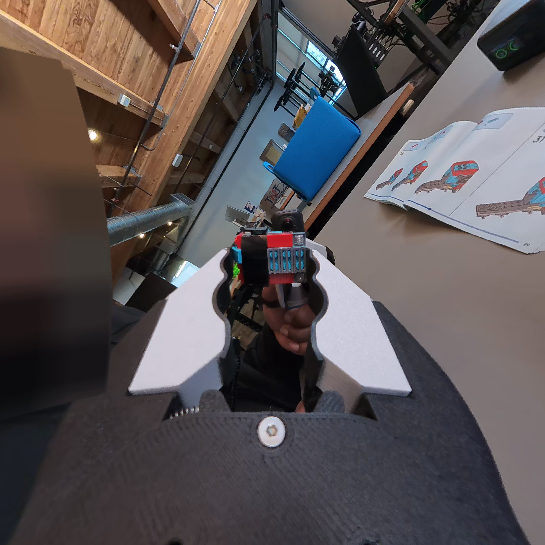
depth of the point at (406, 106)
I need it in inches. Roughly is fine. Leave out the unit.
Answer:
39
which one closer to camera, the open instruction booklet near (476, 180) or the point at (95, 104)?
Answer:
open instruction booklet near (476, 180)
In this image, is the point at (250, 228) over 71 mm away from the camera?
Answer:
Yes.
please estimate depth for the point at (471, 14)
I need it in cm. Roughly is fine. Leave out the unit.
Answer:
184
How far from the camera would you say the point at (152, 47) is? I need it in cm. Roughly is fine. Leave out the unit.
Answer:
328
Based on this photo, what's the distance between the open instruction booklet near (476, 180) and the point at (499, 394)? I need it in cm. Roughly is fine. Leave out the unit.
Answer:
21
